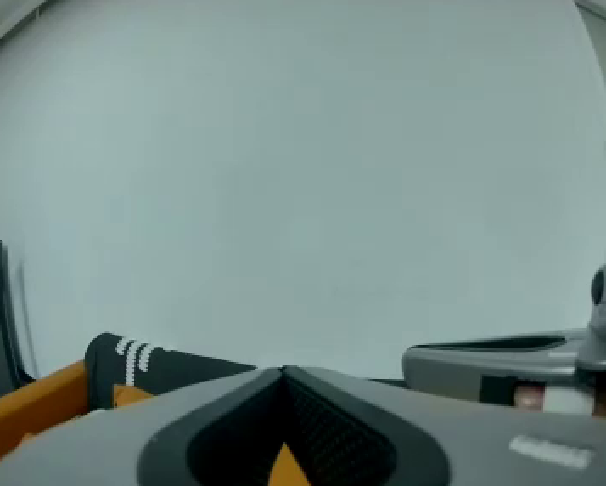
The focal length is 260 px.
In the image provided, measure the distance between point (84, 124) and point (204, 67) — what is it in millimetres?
666

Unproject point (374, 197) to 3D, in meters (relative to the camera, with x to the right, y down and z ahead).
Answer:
(0.224, -0.140, 0.795)

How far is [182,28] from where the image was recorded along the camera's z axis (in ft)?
2.716

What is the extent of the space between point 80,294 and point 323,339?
1119 millimetres

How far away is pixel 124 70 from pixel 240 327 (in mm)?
1221

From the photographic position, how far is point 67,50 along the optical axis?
894 millimetres

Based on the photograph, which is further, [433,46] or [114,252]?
[114,252]

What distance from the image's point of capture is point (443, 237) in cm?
77.8

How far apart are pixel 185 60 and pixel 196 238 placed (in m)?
0.724

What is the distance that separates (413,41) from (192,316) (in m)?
1.278

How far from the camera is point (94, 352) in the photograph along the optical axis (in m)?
0.835

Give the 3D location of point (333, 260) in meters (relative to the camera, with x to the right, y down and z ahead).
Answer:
(0.098, 0.056, 0.817)

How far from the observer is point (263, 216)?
32.73 inches

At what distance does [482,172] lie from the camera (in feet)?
2.473

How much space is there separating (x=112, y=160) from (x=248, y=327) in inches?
35.07

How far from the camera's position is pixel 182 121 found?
845 mm

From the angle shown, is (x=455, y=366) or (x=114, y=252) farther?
(x=114, y=252)

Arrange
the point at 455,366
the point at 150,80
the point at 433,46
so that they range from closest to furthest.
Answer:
the point at 455,366 → the point at 433,46 → the point at 150,80

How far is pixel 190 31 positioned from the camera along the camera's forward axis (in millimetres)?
825

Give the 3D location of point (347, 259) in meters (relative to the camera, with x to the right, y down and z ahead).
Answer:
(0.140, 0.051, 0.812)

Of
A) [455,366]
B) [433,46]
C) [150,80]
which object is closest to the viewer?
[455,366]

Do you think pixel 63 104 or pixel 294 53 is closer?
pixel 294 53

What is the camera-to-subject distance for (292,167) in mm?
814
